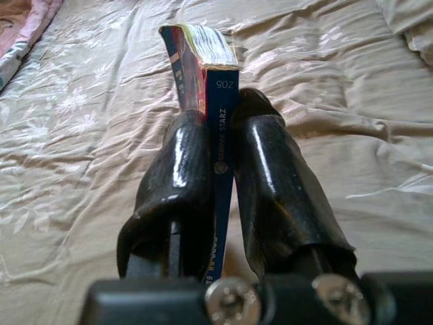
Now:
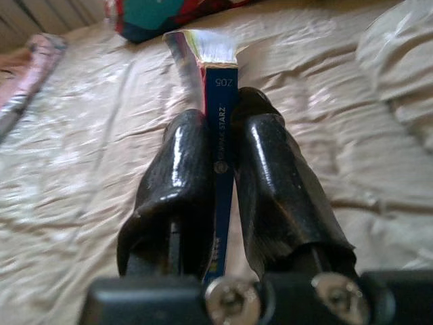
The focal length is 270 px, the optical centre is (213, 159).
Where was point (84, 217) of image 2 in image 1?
[94, 152]
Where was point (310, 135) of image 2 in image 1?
[319, 71]
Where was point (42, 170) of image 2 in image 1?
[51, 113]
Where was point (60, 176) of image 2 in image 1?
[68, 117]
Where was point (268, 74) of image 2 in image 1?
[279, 14]
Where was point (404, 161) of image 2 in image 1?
[414, 91]
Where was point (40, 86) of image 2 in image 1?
[41, 34]
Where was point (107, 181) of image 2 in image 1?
[116, 119]
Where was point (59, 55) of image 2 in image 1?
[58, 4]
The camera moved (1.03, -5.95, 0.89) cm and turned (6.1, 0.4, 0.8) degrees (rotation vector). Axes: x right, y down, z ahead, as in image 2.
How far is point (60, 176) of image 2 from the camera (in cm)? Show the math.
In image 1: (68, 117)
Lens distortion: small
Without the rotation = (68, 117) rotated by (-6.1, -0.4, -0.8) degrees = (67, 148)
Shift in y = 148 − 176 = -28 px
Pixels from centre = 148 − 159 = -11 px
Depth = (focal length × move down − pixels from centre × move ahead) ÷ shift = (270 × (-5.95) − (-11) × 0.89) ÷ (-28) = (-1606.5 − (-9.79)) ÷ (-28) = -1596.71 ÷ (-28) = 57.0 cm
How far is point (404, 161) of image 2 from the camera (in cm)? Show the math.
In image 1: (414, 91)
Lens distortion: small
Without the rotation = (414, 91) rotated by (-6.1, -0.4, -0.8) degrees = (406, 118)
Shift in y = 118 − 161 = -43 px
Pixels from centre = 118 − 159 = -41 px
Depth = (focal length × move down − pixels from centre × move ahead) ÷ shift = (270 × (-5.95) − (-41) × 0.89) ÷ (-43) = (-1606.5 − (-36.49)) ÷ (-43) = -1570.01 ÷ (-43) = 36.5 cm
